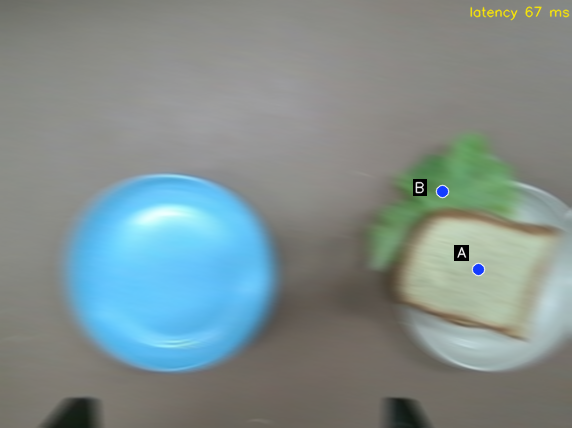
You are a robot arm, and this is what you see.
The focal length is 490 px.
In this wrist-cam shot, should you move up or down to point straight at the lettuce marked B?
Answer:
Up.
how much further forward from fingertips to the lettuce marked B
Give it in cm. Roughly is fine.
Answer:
33 cm.
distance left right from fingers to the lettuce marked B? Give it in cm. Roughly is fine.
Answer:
18 cm to the right.
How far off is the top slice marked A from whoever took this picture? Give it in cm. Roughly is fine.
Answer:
48 cm.
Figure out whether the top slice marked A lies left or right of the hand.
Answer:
Right.
